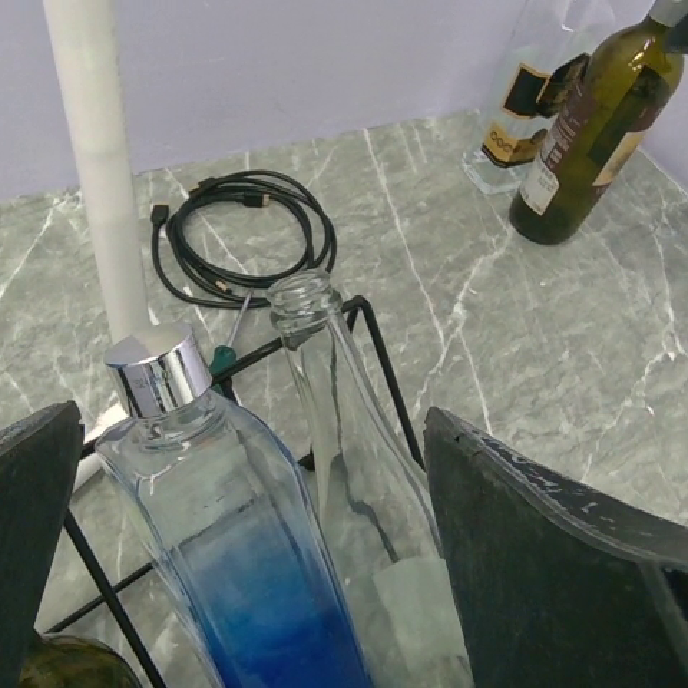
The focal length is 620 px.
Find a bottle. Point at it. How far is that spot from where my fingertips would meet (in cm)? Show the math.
Where the fingertips would meet: at (251, 420), depth ≈ 14.9 cm
Bottle: at (204, 469), depth ≈ 21.9 cm
Ahead = object depth - fingertip depth = 21.9 - 14.9 = 7.0 cm
Right of the fingertips ≈ -1.9 cm
Down from the fingertips ≈ 2.6 cm
Straight-line distance = √(ahead² + right² + down²) = √(7.0² + (-1.9)² + 2.6²) = 7.7 cm
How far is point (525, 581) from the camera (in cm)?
9.0
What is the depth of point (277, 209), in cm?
63.3
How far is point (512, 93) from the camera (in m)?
0.596
